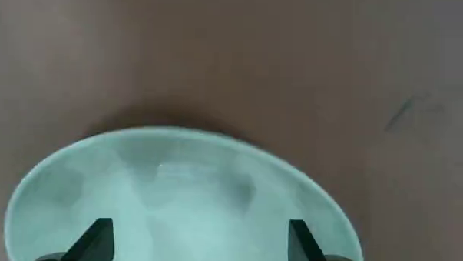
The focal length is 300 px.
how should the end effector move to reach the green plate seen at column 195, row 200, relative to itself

left: 0.2 inches; up: 0.2 inches; forward: 0.7 inches

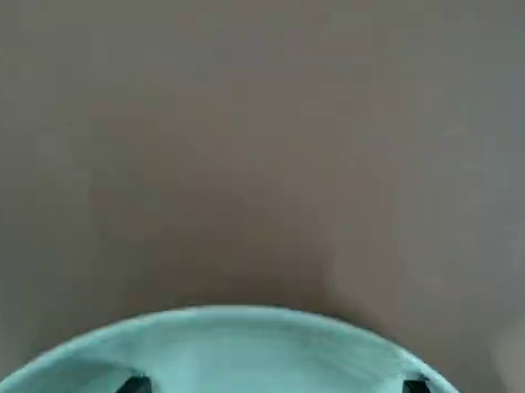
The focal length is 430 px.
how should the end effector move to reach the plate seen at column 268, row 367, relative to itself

left: 0.1 inches; up: 0.4 inches; back: 0.4 inches

